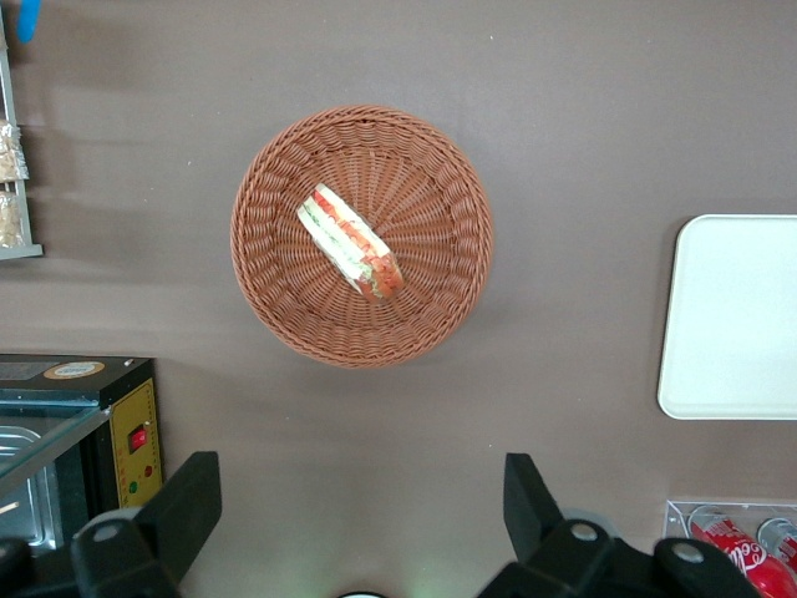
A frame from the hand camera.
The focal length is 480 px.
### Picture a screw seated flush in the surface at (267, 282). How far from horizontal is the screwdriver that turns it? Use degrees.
28

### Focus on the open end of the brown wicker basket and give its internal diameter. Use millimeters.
273

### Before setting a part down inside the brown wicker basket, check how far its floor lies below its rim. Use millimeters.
46

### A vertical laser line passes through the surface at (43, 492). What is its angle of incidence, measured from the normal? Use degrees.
21

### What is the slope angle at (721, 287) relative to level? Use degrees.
0

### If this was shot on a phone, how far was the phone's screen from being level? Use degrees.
12

